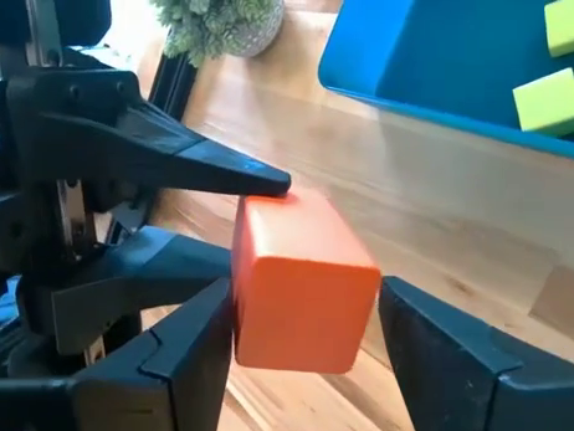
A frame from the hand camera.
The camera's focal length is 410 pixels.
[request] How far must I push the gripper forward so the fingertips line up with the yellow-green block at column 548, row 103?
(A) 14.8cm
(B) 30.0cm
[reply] A
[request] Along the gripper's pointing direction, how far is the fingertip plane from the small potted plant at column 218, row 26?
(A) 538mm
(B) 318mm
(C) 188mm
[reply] B
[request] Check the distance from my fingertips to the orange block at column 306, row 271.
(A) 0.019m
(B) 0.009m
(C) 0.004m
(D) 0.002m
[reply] A
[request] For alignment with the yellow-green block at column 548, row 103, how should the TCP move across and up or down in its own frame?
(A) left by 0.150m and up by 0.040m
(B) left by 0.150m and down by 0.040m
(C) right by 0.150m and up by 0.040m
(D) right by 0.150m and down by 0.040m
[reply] C
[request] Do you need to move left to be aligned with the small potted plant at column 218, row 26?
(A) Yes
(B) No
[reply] A
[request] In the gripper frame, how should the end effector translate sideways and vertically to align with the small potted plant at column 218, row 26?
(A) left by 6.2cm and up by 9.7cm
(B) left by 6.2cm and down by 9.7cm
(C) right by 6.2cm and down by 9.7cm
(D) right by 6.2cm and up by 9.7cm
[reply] A
